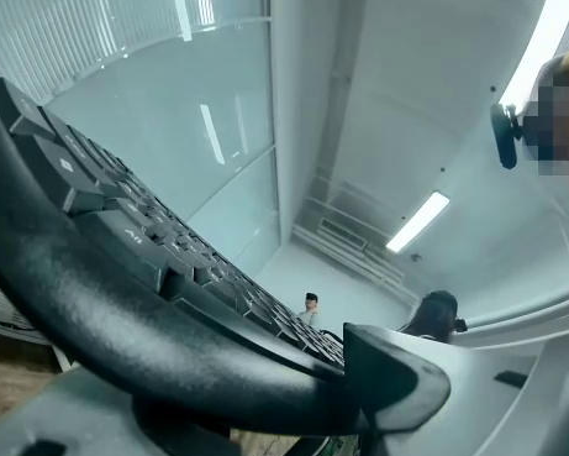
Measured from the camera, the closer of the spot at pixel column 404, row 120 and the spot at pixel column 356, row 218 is the spot at pixel column 404, row 120.
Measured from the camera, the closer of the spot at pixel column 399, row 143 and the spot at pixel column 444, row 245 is the spot at pixel column 399, row 143.
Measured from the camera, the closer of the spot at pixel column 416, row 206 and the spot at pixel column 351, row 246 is the spot at pixel column 416, row 206.
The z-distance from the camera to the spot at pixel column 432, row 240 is 6.5 ft.
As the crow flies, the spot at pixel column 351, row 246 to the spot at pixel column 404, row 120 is 5.8 ft.
